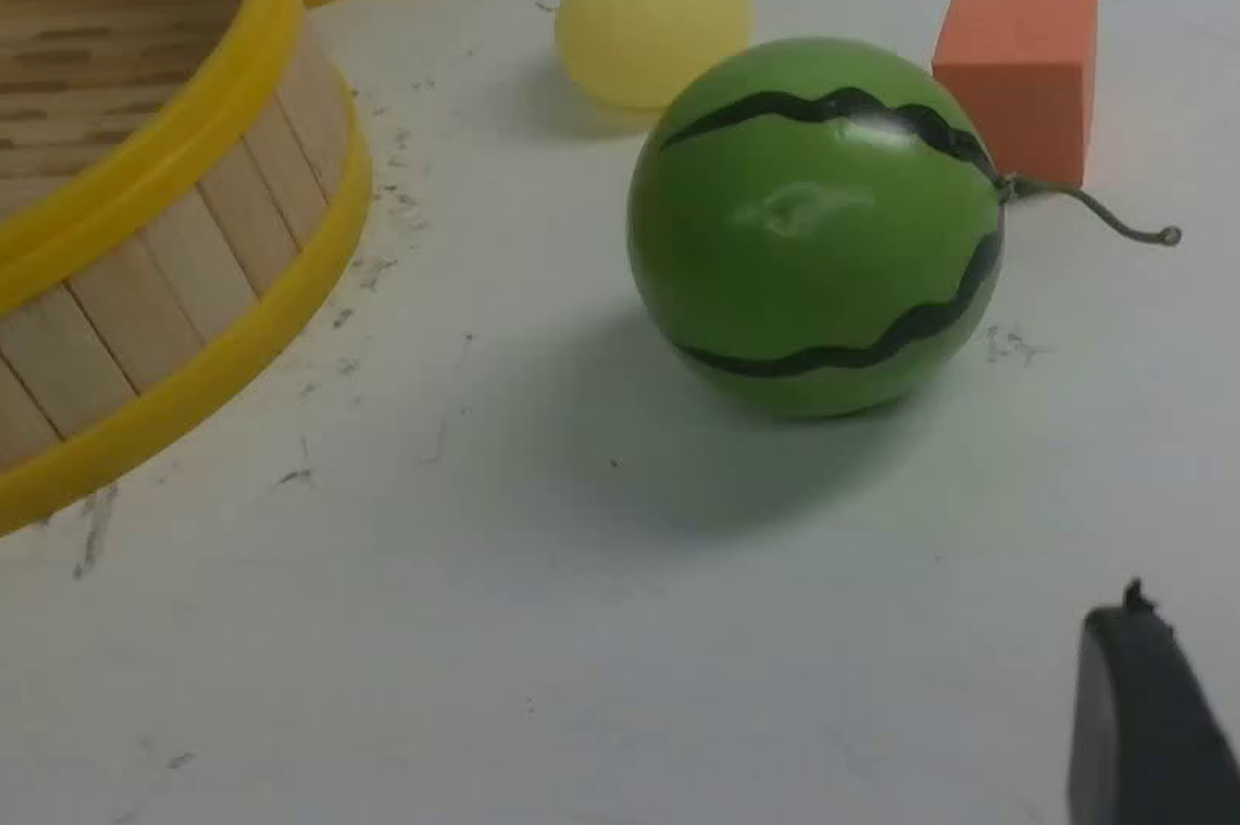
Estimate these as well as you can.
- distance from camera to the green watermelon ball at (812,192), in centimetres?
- approx. 26 cm
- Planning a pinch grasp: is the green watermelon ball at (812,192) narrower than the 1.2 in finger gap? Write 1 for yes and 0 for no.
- 0
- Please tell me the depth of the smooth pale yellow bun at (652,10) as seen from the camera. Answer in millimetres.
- approx. 380 mm
